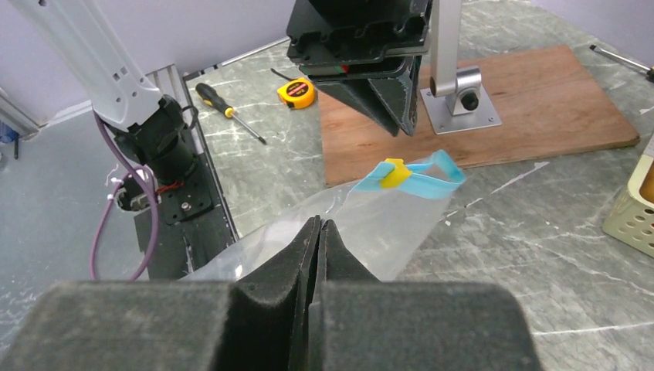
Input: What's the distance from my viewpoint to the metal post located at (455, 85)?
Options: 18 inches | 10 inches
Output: 18 inches
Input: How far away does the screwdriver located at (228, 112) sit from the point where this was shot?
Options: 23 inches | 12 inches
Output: 23 inches
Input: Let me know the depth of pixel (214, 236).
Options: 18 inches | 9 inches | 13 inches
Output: 18 inches
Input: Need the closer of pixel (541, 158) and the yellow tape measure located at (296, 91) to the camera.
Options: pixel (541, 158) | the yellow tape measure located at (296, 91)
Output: pixel (541, 158)
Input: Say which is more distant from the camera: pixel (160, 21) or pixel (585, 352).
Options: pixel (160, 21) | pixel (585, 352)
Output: pixel (160, 21)
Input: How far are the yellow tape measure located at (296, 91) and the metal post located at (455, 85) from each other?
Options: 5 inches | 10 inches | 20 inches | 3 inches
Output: 10 inches
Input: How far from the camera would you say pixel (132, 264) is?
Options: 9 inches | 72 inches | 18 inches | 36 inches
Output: 18 inches
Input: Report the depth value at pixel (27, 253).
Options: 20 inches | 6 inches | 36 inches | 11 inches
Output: 20 inches
